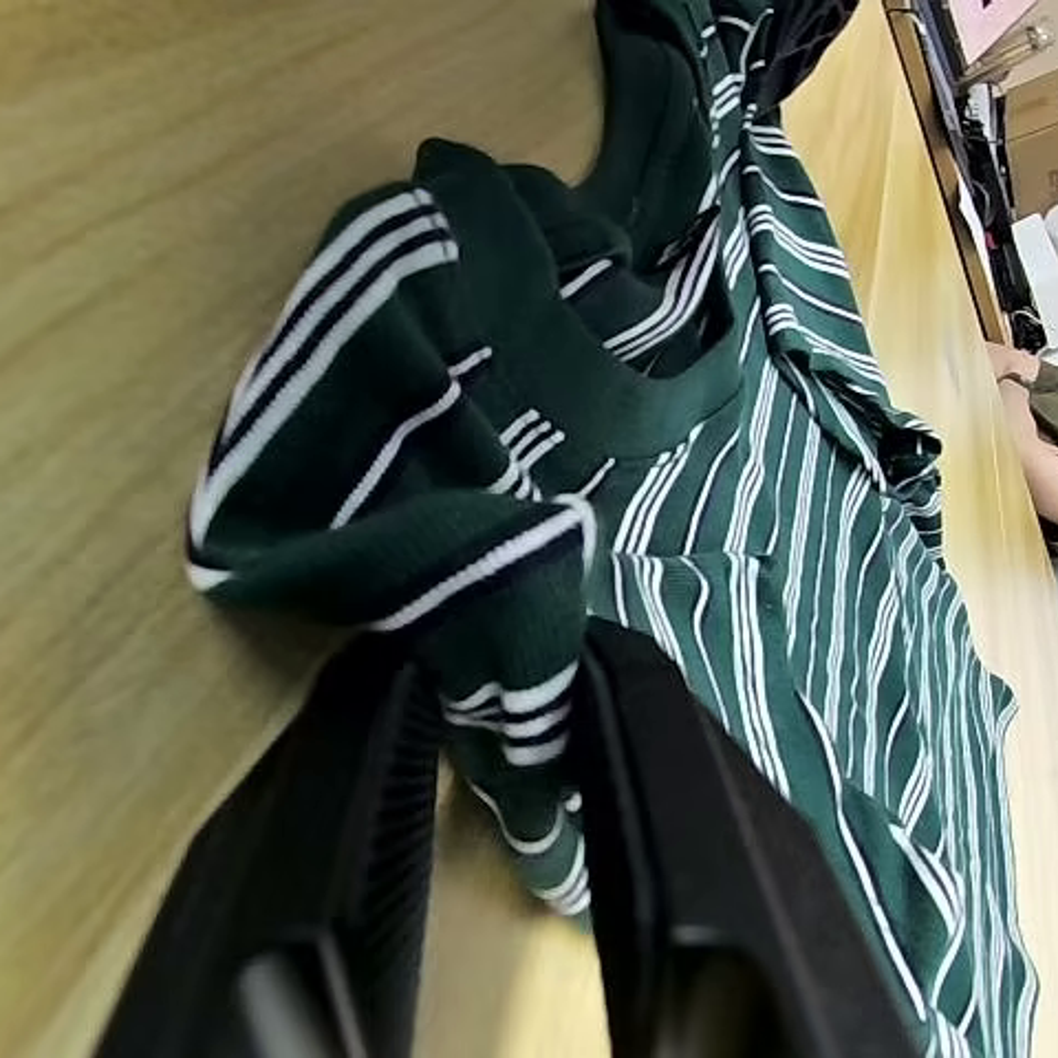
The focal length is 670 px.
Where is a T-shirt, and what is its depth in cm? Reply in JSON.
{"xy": [536, 402], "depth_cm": 12.5}
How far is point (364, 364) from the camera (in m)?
0.092
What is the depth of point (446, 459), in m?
0.097
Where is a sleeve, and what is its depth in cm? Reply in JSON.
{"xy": [428, 560], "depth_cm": 7.6}
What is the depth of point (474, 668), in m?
0.078
